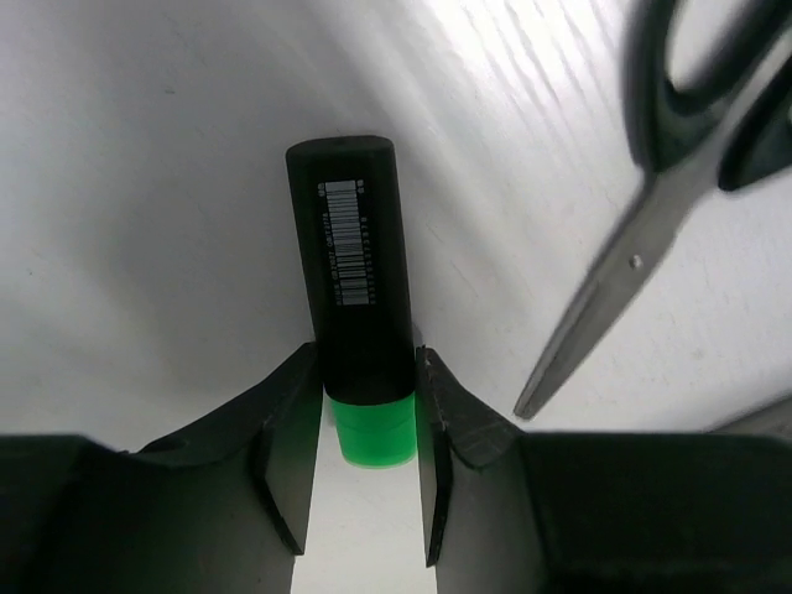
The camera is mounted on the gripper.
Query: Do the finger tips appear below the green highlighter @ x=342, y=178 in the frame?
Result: yes
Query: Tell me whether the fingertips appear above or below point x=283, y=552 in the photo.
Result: above
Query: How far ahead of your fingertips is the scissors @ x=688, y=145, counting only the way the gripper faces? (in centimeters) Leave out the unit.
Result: 2.0
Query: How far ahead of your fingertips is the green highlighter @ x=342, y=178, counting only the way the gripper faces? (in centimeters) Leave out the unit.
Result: 0.8
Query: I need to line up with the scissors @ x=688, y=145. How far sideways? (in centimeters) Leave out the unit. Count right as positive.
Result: +7.7
